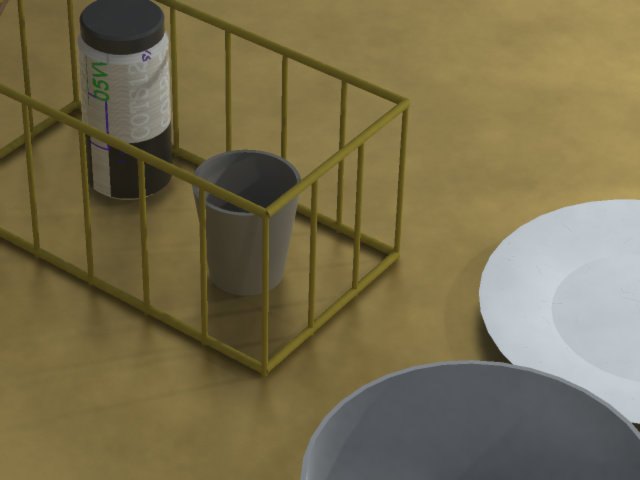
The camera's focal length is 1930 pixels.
Input: Let me know the depth of the jar at pixel <125, 93>. Answer in feet. No need to be exact.
Output: 4
Input: Estimate depth: the cup at pixel <244, 230>. Answer in feet. No need to be exact.
Output: 4
Input: Farther one, the spot at pixel <287, 423> or the spot at pixel <525, 81>?
Output: spot at pixel <525, 81>
Input: Give the depth of the spot at pixel <610, 425> relative to the camera. Answer in feet. No need to be exact.
Output: 4
Input: Looking at this photo, would you say the spot at pixel <230, 354> is nearer to the camera than the spot at pixel <533, 23>? Answer yes or no.
Output: Yes
Input: How far is the spot at pixel <204, 1> from me, looking through this camera? Answer in feet. No need to be exact.
Output: 5
